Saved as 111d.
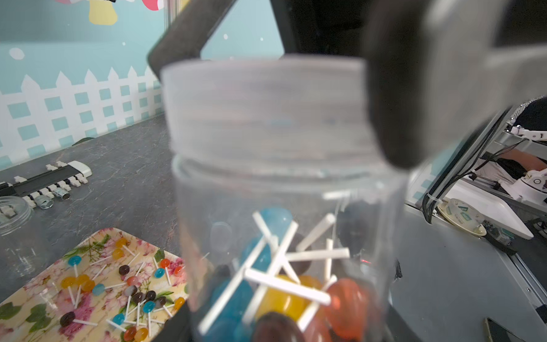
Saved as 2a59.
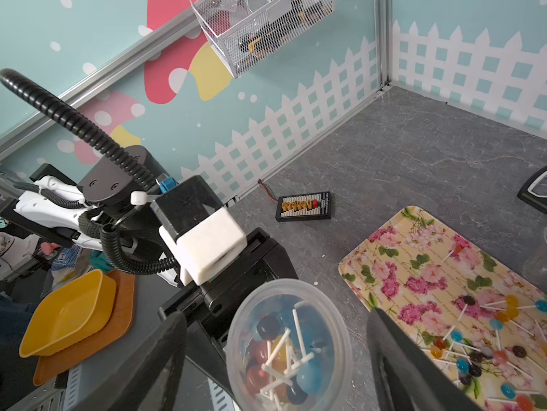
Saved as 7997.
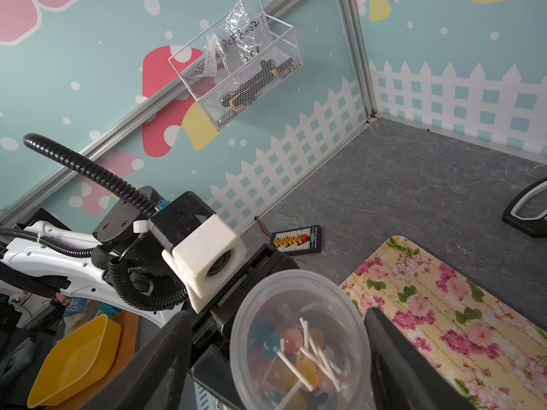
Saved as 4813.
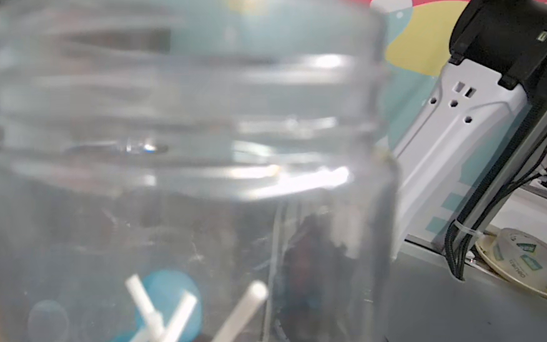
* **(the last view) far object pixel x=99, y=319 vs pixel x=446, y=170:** pixel x=446, y=170
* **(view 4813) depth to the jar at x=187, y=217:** 6 cm
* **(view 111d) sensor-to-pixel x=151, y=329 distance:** 31 cm
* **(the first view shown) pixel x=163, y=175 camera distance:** 55 cm
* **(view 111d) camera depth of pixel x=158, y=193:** 50 cm
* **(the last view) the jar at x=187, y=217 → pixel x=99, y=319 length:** 2 cm
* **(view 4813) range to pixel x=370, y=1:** 67 cm
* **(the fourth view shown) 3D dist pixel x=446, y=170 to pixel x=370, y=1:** 33 cm
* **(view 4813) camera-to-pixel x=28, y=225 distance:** 5 cm
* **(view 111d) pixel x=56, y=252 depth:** 36 cm
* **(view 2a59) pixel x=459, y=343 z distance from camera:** 35 cm
